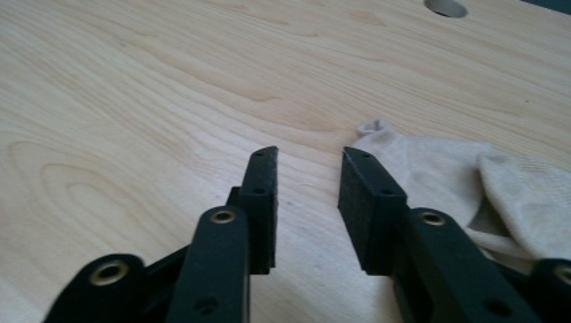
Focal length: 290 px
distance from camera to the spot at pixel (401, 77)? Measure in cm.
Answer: approximately 24.5 cm
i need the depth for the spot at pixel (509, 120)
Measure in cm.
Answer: approximately 22.5 cm
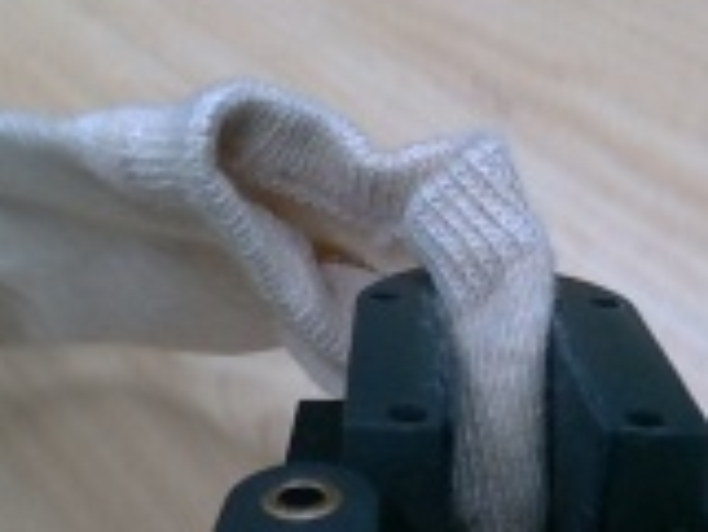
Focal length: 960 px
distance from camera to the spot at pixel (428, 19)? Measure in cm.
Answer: approximately 28.5 cm
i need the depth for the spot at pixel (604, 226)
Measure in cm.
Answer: approximately 22.3 cm
